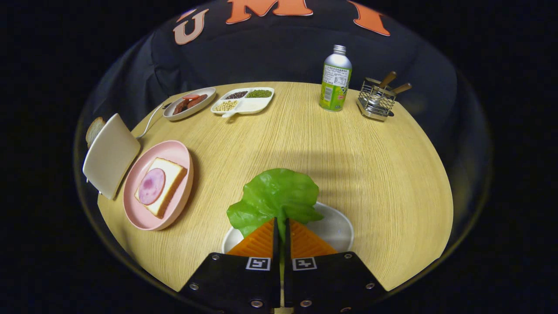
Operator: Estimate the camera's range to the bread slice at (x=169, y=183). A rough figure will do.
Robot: Around 18 centimeters.
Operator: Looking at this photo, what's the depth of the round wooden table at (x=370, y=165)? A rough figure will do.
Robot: Around 22 centimeters.
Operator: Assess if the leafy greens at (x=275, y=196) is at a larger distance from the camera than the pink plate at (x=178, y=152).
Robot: No.
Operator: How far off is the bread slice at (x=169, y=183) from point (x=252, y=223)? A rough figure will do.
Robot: Around 17 centimeters.
